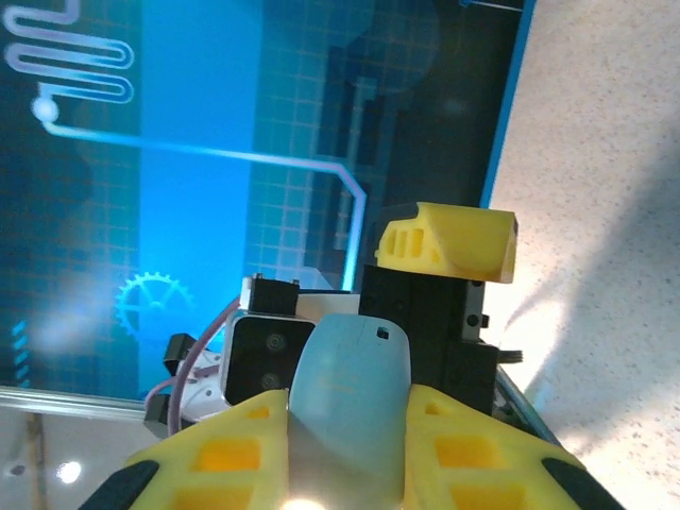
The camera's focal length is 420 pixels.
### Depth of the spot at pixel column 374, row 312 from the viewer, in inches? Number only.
7.7

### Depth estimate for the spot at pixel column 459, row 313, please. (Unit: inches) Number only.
7.8

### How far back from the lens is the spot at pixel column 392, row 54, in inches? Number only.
26.8

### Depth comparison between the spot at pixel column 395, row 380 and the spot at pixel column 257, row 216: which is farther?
spot at pixel column 257, row 216

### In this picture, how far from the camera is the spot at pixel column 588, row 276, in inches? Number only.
16.1

